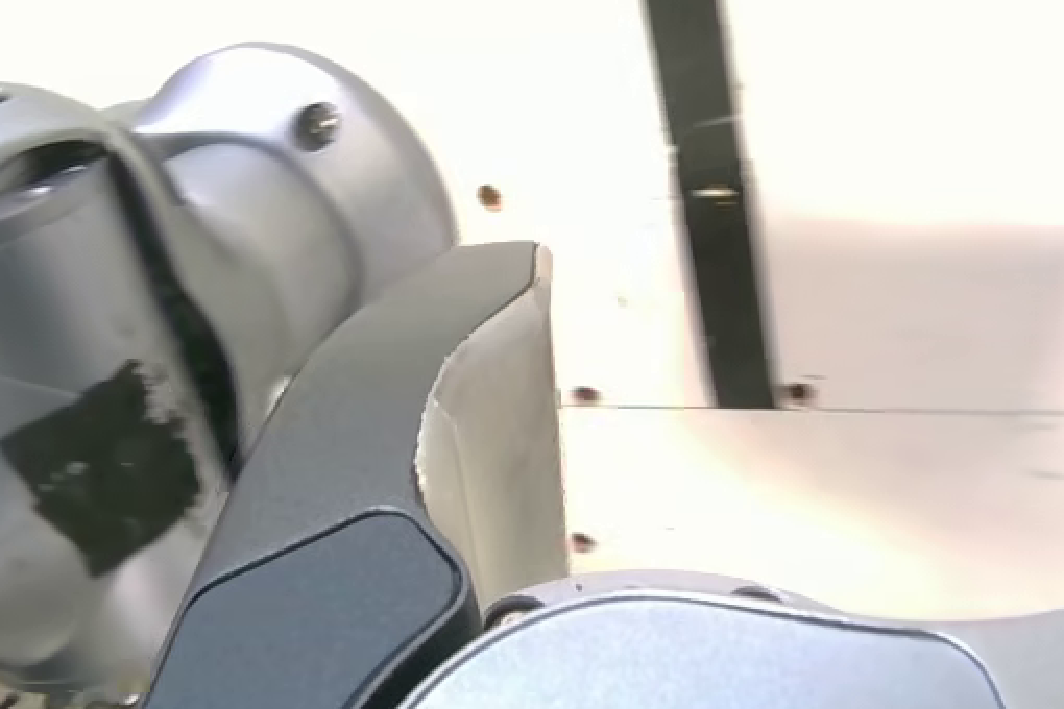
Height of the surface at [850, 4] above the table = 0.0 in
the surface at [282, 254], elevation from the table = 1.8 in
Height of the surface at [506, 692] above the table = 6.5 in
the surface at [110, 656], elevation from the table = 4.9 in
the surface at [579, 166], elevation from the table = 0.0 in
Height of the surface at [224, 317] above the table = 2.9 in
